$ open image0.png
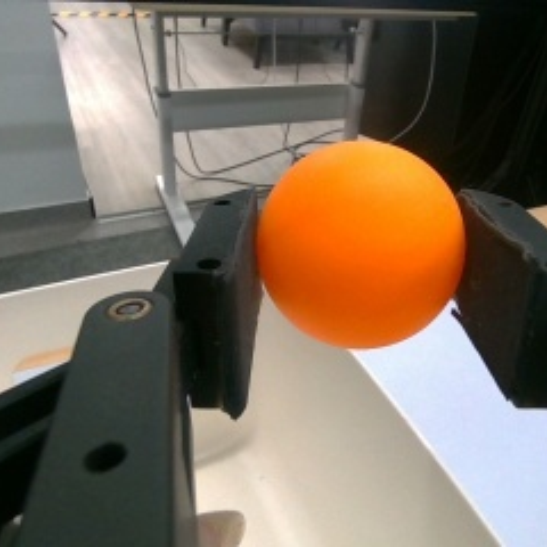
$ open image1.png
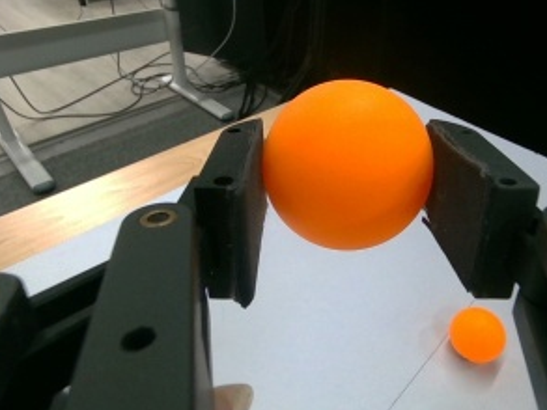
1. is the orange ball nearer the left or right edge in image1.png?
Right
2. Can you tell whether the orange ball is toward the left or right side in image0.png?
Right
